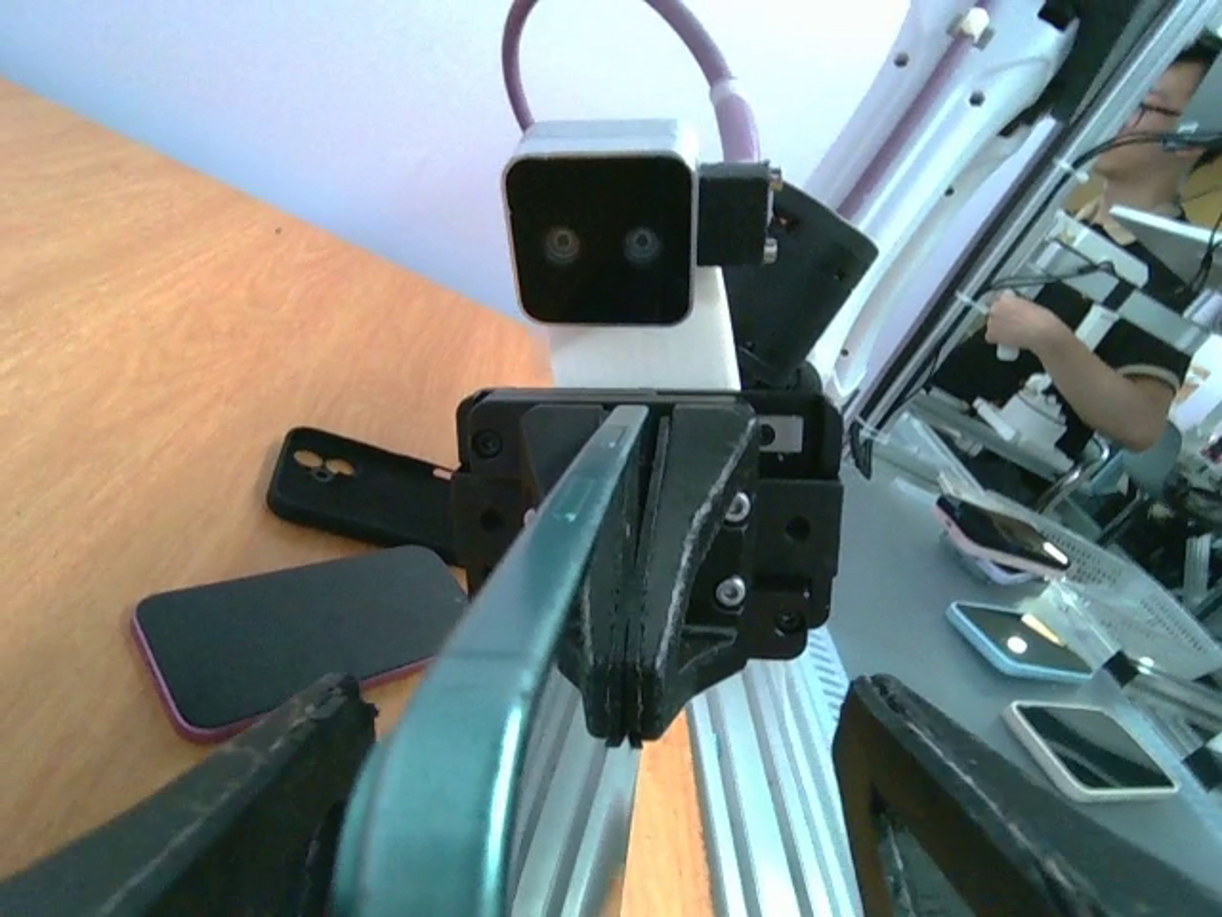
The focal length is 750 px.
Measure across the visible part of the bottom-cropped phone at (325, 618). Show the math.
True span ~ 14.6 cm
Edges: (156, 678), (451, 575)
Apparent span = sqrt((451 - 156)**2 + (678 - 575)**2) = 312 px
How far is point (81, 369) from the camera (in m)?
0.406
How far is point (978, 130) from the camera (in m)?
0.342
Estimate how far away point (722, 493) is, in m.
0.151
